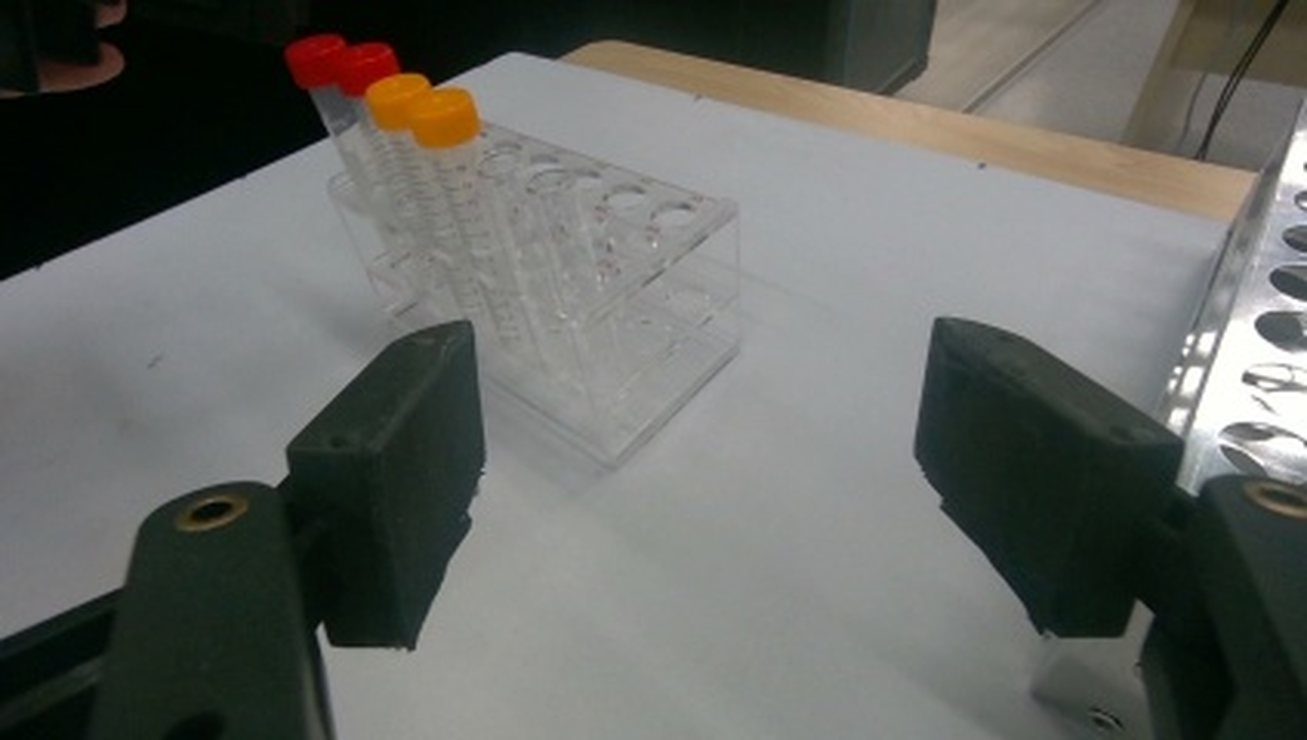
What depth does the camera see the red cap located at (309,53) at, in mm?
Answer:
231 mm
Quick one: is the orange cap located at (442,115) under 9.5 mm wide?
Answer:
no
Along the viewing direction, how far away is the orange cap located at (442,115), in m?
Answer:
0.199 m
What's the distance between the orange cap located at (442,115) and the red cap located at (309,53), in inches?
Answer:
2.9 in
